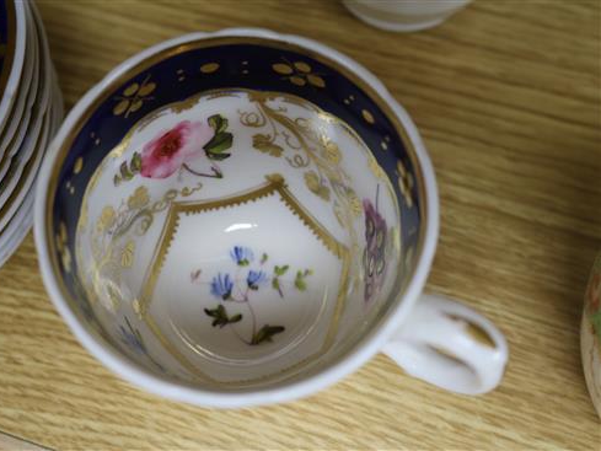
width across the teacup rim	82mm.
straight-line distance the teacup rim located at x=252, y=393 to the teacup handle located at x=450, y=347	43mm.
the teacup handle span across	23mm.
sensor-to-teacup rim distance	213mm.
